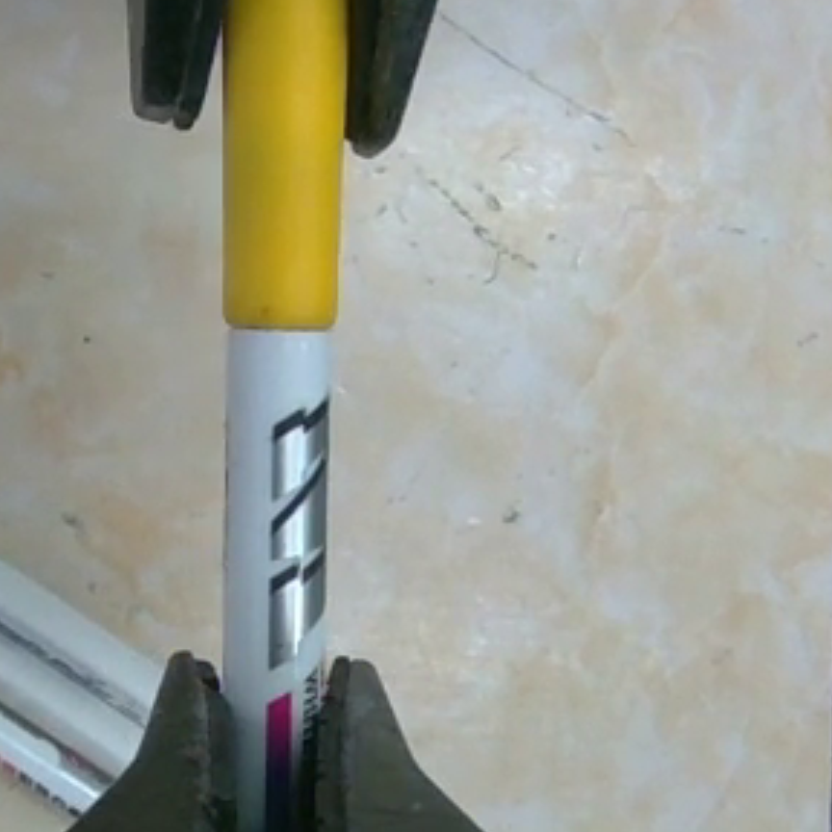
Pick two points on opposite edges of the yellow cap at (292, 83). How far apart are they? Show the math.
True span: about 1.1 cm
Endpoints: (224, 82), (345, 84)
Apparent span = sqrt((345 - 224)^2 + (84 - 82)^2) = 121 px
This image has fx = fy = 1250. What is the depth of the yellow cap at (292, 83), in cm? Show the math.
Depth = focal length * true span / apparent span = 1250 * 1.1 / 121 = 11.4 cm
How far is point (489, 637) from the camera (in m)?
0.294
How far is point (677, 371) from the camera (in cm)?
30.1
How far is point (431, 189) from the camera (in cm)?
29.3
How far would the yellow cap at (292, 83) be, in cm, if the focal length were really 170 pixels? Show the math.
Depth = focal length * true span / apparent span = 170 * 1.1 / 121 = 1.5 cm
